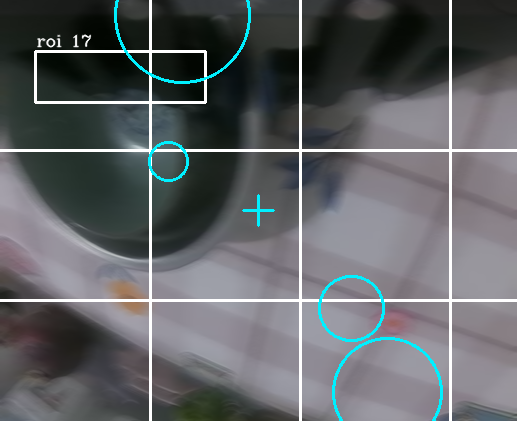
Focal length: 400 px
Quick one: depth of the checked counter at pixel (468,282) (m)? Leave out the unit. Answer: 0.187
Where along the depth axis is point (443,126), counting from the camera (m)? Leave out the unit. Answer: 0.157
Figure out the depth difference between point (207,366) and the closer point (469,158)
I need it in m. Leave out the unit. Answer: 0.151
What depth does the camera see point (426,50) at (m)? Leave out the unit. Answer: 0.071
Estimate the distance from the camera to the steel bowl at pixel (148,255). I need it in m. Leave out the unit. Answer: 0.190
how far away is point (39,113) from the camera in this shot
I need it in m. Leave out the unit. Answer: 0.191
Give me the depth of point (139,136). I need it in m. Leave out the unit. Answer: 0.206
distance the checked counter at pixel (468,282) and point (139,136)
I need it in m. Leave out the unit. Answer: 0.193
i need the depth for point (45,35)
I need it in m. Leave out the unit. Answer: 0.062
